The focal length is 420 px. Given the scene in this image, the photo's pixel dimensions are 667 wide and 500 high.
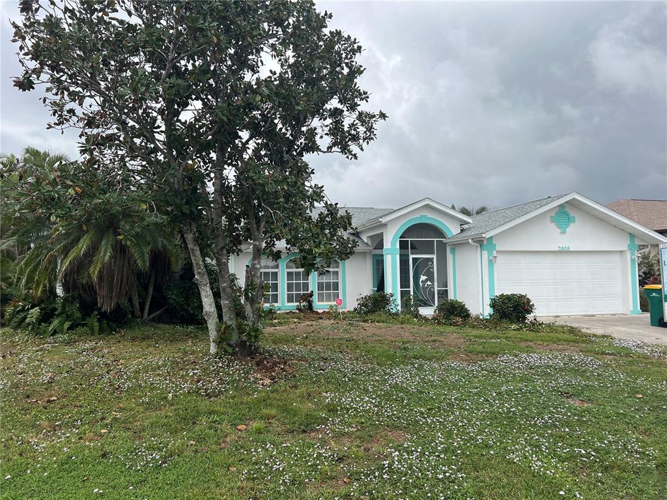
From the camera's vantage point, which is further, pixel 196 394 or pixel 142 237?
pixel 142 237

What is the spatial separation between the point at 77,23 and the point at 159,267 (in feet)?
22.4

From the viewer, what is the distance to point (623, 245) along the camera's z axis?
631 inches

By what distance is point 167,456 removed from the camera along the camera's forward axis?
13.7 ft

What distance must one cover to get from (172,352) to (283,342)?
240 cm

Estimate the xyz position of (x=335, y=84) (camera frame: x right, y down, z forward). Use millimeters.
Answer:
(40, -2933, 7449)

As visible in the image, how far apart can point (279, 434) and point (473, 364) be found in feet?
14.0

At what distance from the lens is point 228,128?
22.1 ft

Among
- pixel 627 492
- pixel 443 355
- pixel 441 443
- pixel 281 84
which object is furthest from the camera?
pixel 443 355

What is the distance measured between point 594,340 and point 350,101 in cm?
815

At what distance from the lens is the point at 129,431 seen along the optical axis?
4.75 metres

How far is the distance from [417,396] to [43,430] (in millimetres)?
4594

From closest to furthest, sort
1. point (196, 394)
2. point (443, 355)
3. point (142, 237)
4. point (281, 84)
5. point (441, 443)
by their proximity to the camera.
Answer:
point (441, 443)
point (196, 394)
point (281, 84)
point (443, 355)
point (142, 237)

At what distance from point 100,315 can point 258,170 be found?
725cm

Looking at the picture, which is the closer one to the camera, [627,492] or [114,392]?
[627,492]

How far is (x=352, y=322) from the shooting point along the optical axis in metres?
13.1

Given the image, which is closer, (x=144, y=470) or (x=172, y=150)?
(x=144, y=470)

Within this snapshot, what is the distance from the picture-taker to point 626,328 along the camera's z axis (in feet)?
40.5

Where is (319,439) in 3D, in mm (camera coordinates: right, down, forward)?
(-152, 2049, 4559)

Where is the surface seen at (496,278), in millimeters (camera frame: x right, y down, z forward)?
(5738, 1023, 14867)

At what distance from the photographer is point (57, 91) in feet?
20.6

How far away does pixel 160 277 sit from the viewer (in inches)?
467

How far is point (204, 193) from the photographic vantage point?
7.04 m
